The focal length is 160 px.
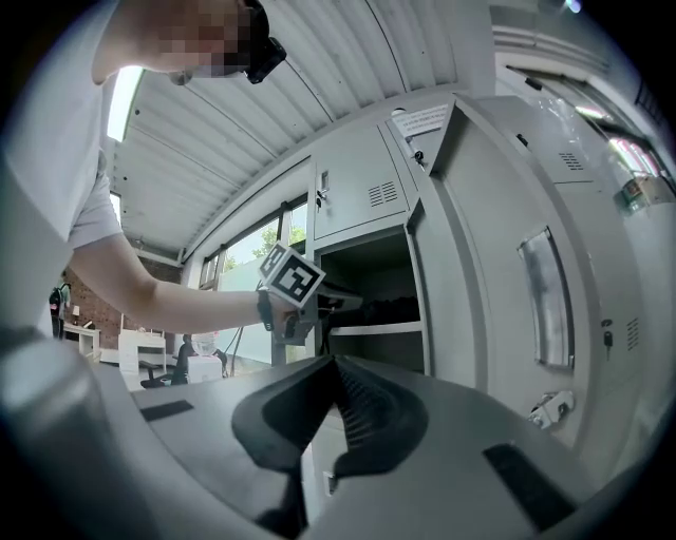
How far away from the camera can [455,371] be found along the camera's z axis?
0.511 feet

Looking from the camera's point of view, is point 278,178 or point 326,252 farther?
point 278,178

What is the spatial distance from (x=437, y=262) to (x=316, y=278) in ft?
0.618

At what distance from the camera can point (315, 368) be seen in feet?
0.288

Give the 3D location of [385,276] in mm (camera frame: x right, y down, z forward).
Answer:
(211, 16, 698)

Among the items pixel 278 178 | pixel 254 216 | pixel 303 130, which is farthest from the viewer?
pixel 254 216

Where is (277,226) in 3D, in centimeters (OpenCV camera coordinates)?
(-71.8, -56.0, 178.2)

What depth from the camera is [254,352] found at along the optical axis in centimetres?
152.3

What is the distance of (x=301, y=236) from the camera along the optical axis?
1570 mm

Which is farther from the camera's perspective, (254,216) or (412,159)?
(254,216)

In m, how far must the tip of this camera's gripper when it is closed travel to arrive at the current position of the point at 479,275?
0.166

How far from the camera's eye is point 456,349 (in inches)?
6.14

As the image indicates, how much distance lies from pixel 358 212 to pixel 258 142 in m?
1.721

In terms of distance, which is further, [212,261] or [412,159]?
[212,261]

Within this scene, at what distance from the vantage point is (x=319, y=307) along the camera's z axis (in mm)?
262

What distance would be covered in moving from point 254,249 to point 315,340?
1931 mm

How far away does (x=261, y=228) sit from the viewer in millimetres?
1953

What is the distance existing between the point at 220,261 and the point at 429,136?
301.7 cm

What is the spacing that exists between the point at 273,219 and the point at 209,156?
1072 mm

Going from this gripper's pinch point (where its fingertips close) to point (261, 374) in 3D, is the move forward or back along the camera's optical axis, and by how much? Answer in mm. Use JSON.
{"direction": "back", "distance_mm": 33}

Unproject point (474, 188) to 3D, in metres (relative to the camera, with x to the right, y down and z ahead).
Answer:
(0.141, -0.088, 0.123)

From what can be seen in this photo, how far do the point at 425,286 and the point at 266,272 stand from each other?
0.269 m

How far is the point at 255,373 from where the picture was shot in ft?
0.242

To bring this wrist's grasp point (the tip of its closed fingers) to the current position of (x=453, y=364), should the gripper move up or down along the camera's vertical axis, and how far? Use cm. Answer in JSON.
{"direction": "down", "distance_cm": 6.6}

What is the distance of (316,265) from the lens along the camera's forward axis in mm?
423

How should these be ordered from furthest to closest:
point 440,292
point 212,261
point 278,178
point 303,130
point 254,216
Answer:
point 212,261 > point 254,216 > point 278,178 > point 303,130 > point 440,292

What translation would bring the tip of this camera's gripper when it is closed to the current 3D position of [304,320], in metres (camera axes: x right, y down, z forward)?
(-0.044, 0.019, 0.131)
